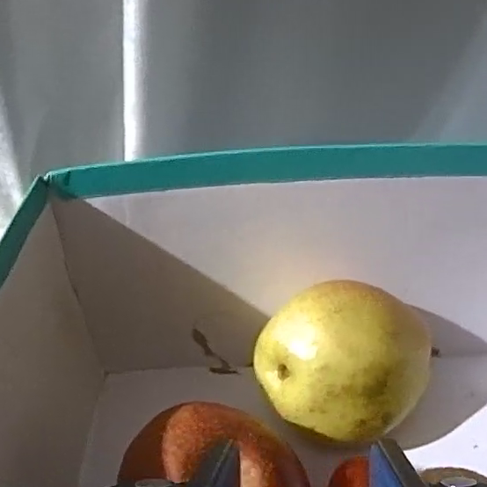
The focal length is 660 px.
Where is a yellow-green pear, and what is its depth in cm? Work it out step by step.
Position in the image: (345, 352)
Endpoints: (265, 326), (422, 393)
Apparent size = sqrt((422 - 265)^2 + (393 - 326)^2) = 171 px
Real size ≈ 6.4 cm
Depth = focal length * real size / apparent size = 660 * 6.4 / 171 = 24.7 cm
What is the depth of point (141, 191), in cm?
22.8
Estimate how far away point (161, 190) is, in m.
0.229
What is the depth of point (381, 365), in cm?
22.9
